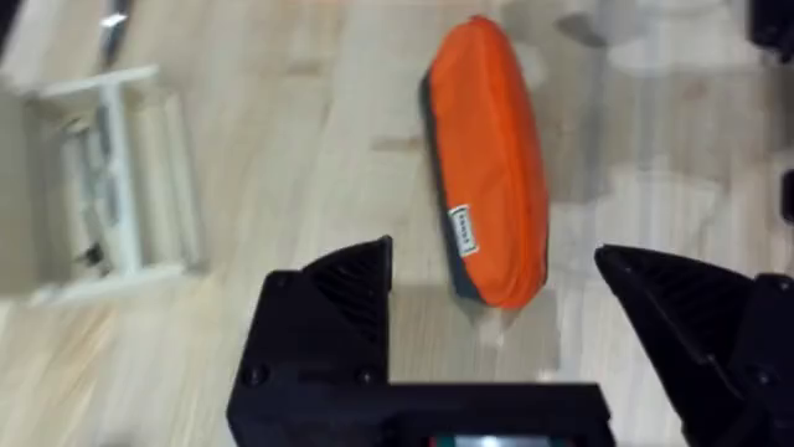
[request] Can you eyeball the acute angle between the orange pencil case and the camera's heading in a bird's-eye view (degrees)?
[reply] 8°.
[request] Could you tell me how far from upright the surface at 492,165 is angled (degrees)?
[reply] 25°.
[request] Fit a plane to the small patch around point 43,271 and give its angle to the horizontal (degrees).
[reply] 81°.
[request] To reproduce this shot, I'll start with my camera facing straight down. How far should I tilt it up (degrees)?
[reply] 12°.
